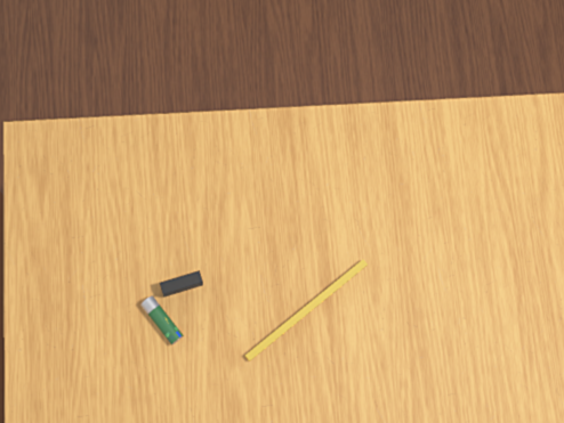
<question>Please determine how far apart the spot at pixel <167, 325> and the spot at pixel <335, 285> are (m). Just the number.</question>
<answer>0.237</answer>
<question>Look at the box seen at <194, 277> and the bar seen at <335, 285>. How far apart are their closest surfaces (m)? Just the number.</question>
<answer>0.112</answer>
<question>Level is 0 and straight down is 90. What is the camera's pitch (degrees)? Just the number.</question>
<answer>74</answer>
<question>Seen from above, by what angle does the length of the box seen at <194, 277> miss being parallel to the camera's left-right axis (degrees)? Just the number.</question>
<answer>18</answer>
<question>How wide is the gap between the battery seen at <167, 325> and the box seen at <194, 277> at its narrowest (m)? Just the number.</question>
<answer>0.011</answer>
